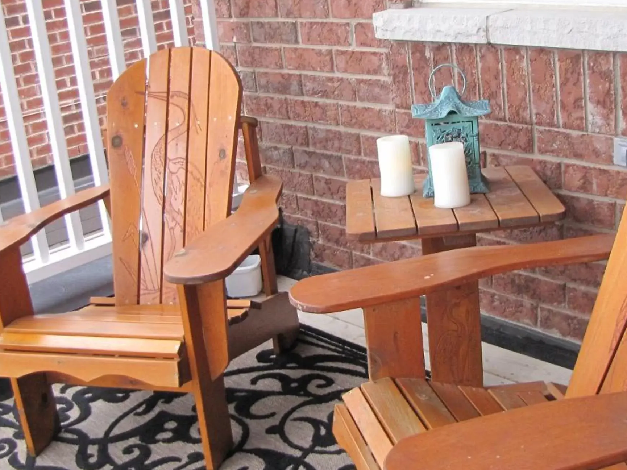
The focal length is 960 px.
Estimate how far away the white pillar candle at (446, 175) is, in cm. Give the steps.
Edges: (446, 142), (453, 208)
Actual span ≈ 16.2 cm
Span in the image = √((453 - 446)² + (208 - 142)²) = 66 px
Distance = focal length · actual span / span in the image = 960 · 16.2 / 66 = 235.6 cm
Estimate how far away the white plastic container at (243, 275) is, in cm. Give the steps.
Edges: (250, 254), (250, 297)
Actual span ≈ 14.4 cm
Span in the image = 297 - 254 = 43 px
Distance = focal length · actual span / span in the image = 960 · 14.4 / 43 = 321.5 cm
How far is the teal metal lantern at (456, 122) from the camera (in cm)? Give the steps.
Edges: (461, 71), (471, 192)
Actual span ≈ 30.5 cm
Span in the image = √((471 - 461)² + (192 - 71)²) = 121 px
Distance = focal length · actual span / span in the image = 960 · 30.5 / 121 = 242.0 cm
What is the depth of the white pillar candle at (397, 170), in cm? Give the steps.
Edges: (393, 135), (398, 197)
Actual span ≈ 16.1 cm
Span in the image = √((398 - 393)² + (197 - 135)²) = 62 px
Distance = focal length · actual span / span in the image = 960 · 16.1 / 62 = 249.3 cm
